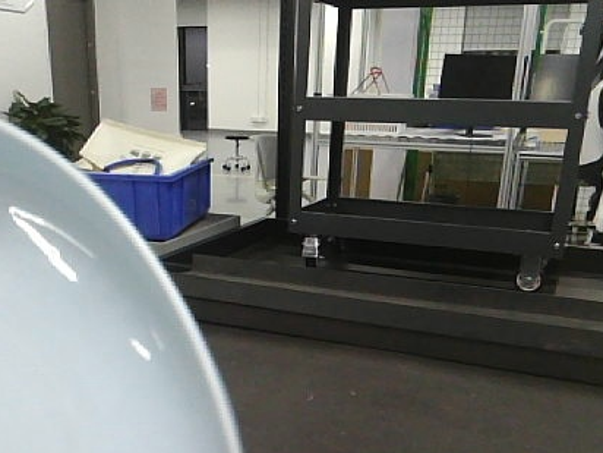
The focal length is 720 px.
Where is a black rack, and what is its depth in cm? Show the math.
Position in the image: (530, 235)
Edges: (280, 132), (582, 135)
Span in the image = sqrt((582 - 280)^2 + (135 - 132)^2) = 302 px
Physical span ≈ 68.9 cm
Distance = focal length * physical span / span in the image = 720 * 68.9 / 302 = 164.3 cm
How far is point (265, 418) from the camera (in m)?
0.90
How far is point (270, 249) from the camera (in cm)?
196.5
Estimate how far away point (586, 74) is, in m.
1.55
